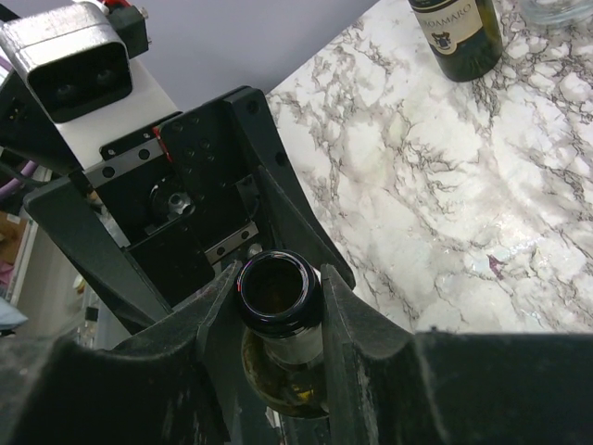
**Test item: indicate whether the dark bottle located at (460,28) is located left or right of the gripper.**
right

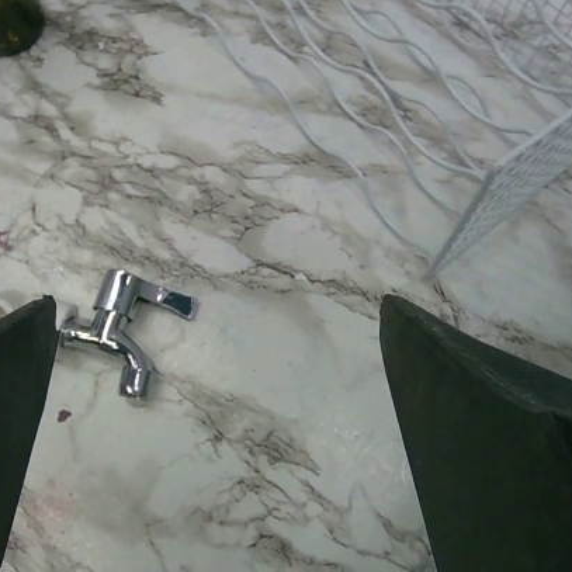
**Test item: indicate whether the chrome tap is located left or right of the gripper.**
left

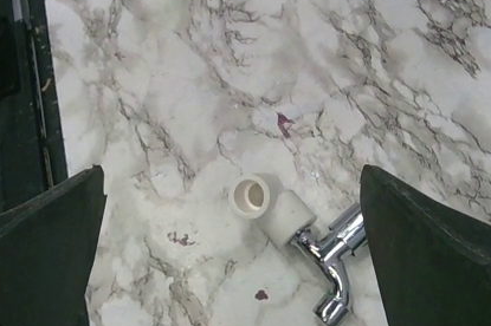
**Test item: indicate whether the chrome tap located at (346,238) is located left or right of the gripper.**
right

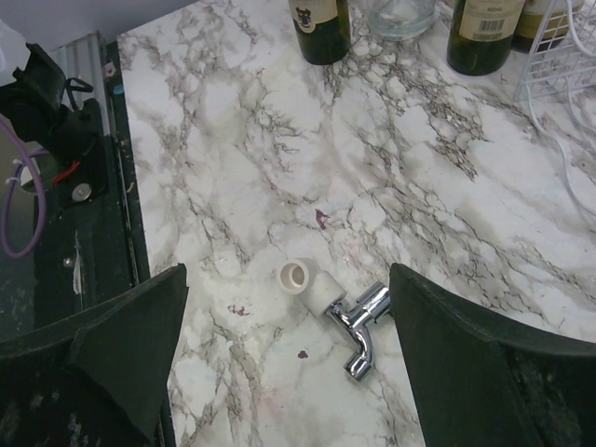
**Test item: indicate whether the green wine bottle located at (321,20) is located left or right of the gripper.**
right

